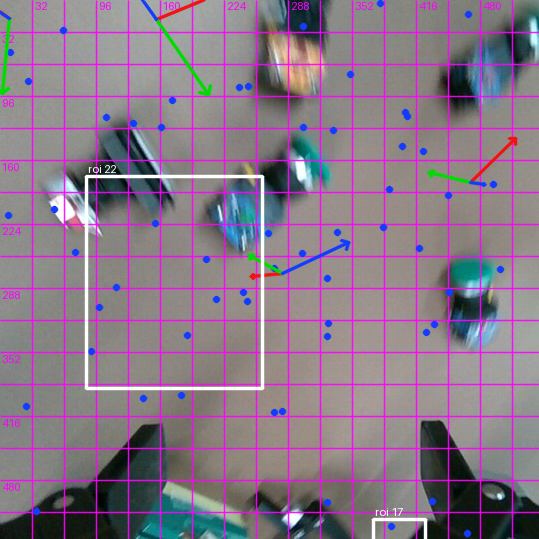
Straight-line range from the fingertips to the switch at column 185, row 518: 215 millimetres.
